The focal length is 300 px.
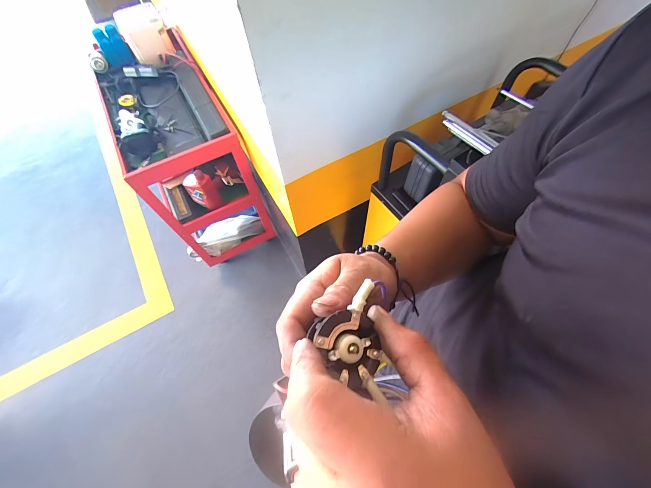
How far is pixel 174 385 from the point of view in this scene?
1.27 metres

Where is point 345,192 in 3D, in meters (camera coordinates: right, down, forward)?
(0.055, -0.140, 0.813)

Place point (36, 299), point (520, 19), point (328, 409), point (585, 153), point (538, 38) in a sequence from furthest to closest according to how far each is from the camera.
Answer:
point (36, 299) > point (538, 38) > point (520, 19) > point (585, 153) > point (328, 409)

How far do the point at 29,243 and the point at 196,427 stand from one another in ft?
4.75

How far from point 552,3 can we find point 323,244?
0.87 m

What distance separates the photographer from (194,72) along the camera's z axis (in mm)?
1007

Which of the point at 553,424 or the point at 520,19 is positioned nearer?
the point at 553,424

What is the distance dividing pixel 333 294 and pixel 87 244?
1.81 metres

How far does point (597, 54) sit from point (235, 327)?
1.43 m

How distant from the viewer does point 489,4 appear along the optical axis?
570 millimetres

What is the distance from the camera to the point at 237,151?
941mm

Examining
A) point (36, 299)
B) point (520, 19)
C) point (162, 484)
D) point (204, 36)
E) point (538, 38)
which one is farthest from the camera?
point (36, 299)

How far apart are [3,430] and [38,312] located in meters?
0.50

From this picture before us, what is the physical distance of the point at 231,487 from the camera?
1109mm

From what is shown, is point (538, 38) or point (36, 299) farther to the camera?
point (36, 299)

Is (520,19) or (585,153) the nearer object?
(585,153)

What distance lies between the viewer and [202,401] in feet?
4.12

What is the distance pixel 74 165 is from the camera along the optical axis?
1.90m

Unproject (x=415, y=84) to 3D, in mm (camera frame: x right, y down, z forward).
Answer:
(197, -350, 650)

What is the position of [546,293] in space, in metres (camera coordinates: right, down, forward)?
(0.148, 0.033, 0.198)

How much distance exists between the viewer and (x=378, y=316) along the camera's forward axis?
0.17m

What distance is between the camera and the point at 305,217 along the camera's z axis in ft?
2.69

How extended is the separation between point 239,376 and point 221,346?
6.06 inches
